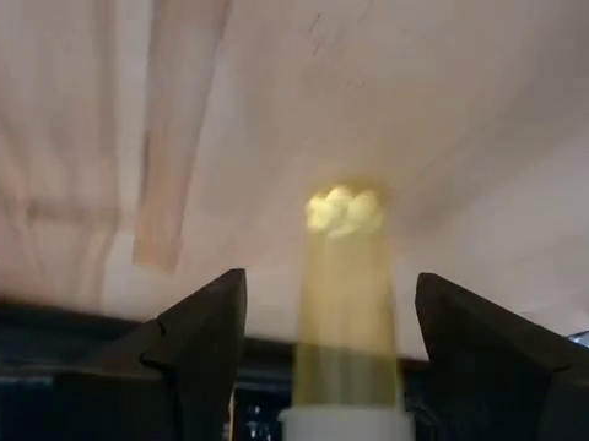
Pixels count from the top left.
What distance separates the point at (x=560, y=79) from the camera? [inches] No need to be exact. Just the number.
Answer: 3
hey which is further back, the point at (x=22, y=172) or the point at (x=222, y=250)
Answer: point at (x=222, y=250)
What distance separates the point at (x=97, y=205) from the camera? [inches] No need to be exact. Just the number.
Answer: 5
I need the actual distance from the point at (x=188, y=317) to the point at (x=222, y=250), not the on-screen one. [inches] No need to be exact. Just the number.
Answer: 3
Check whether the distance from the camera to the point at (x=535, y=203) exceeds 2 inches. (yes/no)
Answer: yes
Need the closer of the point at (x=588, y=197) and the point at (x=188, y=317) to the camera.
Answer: point at (x=188, y=317)
